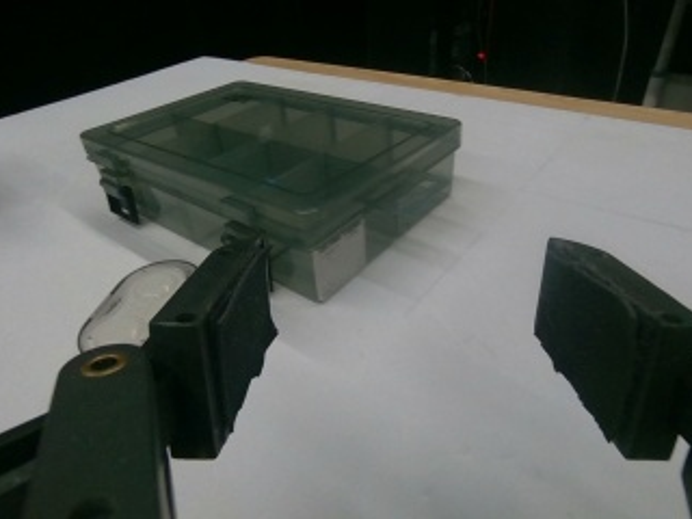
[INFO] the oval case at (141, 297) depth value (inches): 8.3
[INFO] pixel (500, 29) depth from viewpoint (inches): 61.2
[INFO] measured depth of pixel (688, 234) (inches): 9.4
